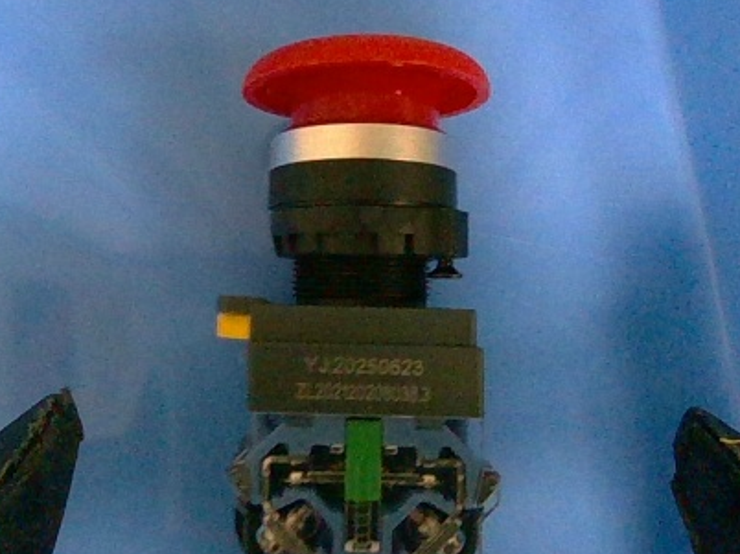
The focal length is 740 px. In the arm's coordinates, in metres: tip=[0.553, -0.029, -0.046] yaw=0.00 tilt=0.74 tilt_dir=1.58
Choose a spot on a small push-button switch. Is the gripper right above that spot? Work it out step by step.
Small push-button switch: pixel (365, 256)
Where the gripper would land: (363, 401)
Offset right in the image ~ 0.000 m
Offset up in the image ~ 0.020 m
Image right, in the arm's axes = (cos(yaw), sin(yaw)) = (cos(0.00), sin(0.00)) = (1.000, 0.000)
Image up, in the arm's axes = (-sin(yaw), cos(yaw)) = (0.000, 1.000)
Move = offset right * image right + offset up * image up = 0.000 * (1.000, 0.000) + 0.020 * (0.000, 1.000) = (0.000, 0.020) m
Target = tip + move = (0.553, -0.029) + (0.000, 0.020) = (0.553, -0.009) m
Distance to move = sqrt(0.000**2 + 0.020**2) = 0.02000 m
Lined up (within 0.02 m)? 0.02000 >= 0.02, so no
